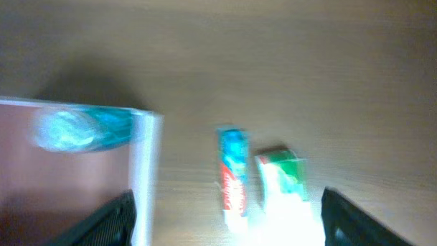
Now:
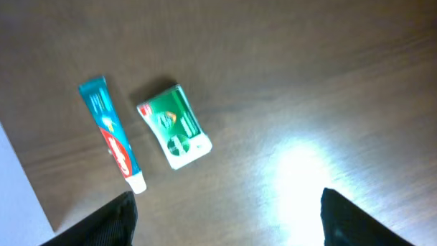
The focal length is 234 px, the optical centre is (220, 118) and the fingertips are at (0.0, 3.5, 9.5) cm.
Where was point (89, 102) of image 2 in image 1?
[220, 140]
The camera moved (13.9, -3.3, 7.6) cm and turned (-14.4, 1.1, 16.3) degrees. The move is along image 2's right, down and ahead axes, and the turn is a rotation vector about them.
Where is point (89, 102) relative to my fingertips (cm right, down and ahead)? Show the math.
Match in image 1: (220, 140)
Lens distortion: small
Without the rotation = (220, 140) rotated by (14.4, -1.1, -16.3) degrees = (213, 81)
Parallax in x = 213 − 89 = 124 px
Pixels from centre = 213 − 220 = -7 px
Depth = (focal length × move right − pixels from centre × move ahead) / parallax = (234 × 13.9 − (-7) × 7.6) / 124 = (3252.6 − (-53.2)) / 124 = 3305.8 / 124 = 26.7 cm
Right of the camera ≈ -15.2 cm
Down from the camera ≈ -1.8 cm
From the fingertips = (right, down, depth) − fingertips = (-15.2, -1.8, 26.7) − (0.0, 3.5, 9.5) = (-15.2, -5.3, 17.2) cm
Would the fingertips close on that exact spot? no
